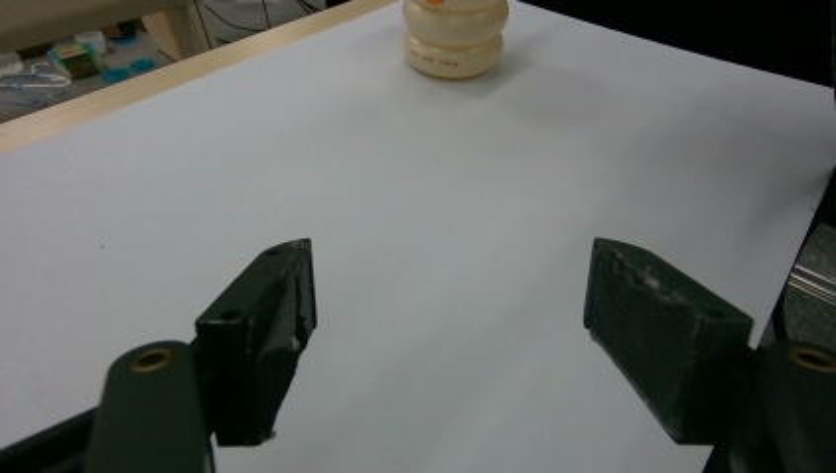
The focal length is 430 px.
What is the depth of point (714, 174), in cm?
33.8
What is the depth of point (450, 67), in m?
0.414
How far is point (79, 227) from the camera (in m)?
0.291
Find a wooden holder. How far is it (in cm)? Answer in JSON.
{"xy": [456, 38], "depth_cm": 39.3}
